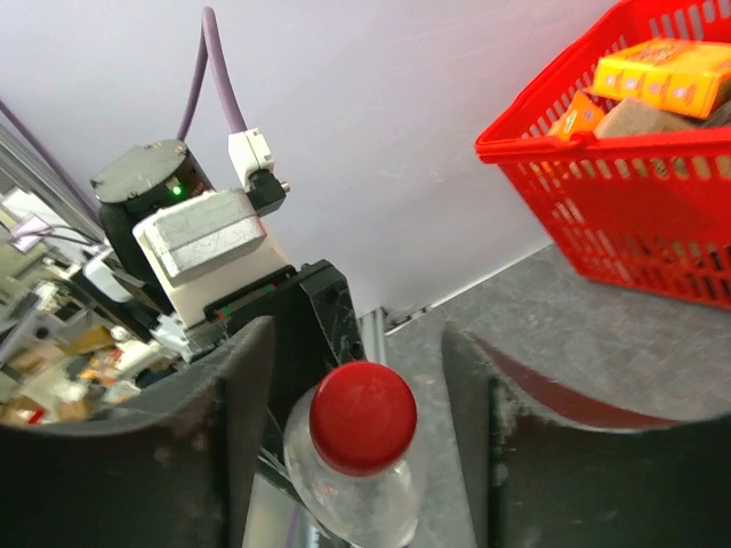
Which side of the red basket near (637,225) is the bottle near (354,451) on in the image, left or right? -> left
In this photo, which way must the red basket near (637,225) travel vertically to reach the bottle near (354,451): up or down? -> down
Relative to the camera, is the bottle near (354,451) closer or farther than the red basket near (637,225)? -> closer
